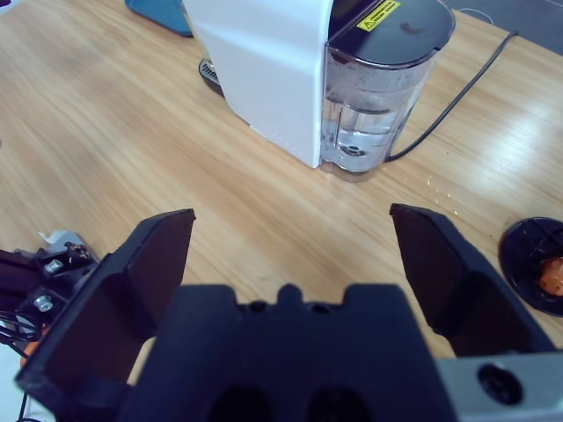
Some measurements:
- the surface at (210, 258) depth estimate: 32 cm
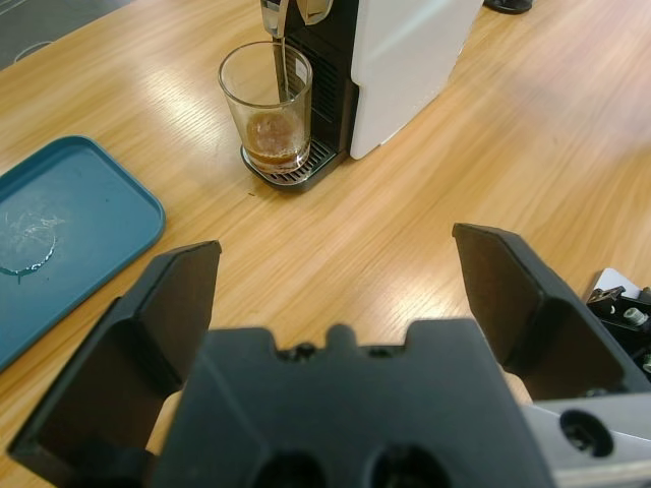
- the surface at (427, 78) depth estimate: 33 cm
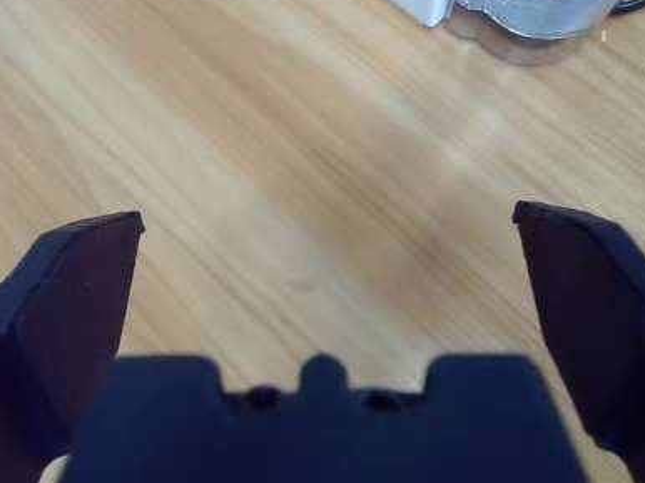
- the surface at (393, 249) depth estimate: 26 cm
